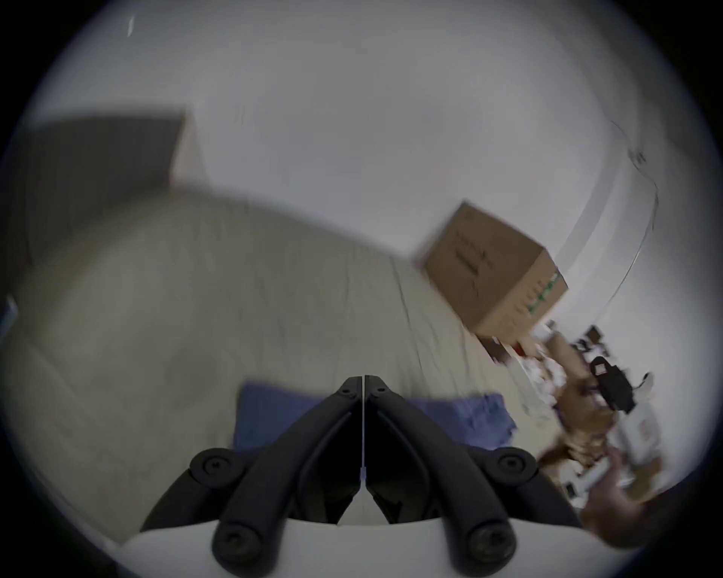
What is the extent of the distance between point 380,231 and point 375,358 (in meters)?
0.827

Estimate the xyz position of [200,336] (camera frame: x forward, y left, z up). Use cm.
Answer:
(29.3, 27.4, -8.0)

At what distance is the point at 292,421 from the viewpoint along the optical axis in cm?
26.7

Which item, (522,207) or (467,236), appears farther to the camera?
(522,207)

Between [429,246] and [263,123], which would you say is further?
[429,246]

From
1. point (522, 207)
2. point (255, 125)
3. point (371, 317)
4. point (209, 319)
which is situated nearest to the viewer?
point (209, 319)

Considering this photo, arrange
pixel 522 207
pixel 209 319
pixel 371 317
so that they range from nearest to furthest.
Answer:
1. pixel 209 319
2. pixel 371 317
3. pixel 522 207

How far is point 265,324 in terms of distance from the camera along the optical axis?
0.391 meters

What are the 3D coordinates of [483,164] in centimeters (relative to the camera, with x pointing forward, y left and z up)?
(98.0, -71.1, 73.4)

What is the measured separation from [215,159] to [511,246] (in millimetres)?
1403

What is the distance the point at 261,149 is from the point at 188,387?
96.7 cm

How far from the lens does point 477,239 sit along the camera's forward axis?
3.202ft

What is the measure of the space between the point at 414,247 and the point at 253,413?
1.182 m

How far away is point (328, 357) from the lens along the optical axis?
40.6 cm

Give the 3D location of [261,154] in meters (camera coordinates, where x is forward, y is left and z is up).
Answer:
(0.778, 0.457, 0.616)

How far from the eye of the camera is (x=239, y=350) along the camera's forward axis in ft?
1.042

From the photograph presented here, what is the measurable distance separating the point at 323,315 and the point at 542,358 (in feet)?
4.865

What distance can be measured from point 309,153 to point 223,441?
3.406ft

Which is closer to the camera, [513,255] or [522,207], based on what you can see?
[513,255]

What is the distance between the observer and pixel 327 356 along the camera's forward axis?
1.335 ft

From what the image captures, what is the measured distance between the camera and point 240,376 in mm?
281

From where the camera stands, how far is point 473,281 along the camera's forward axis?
3.076 feet

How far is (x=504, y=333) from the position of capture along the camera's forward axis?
92.1cm
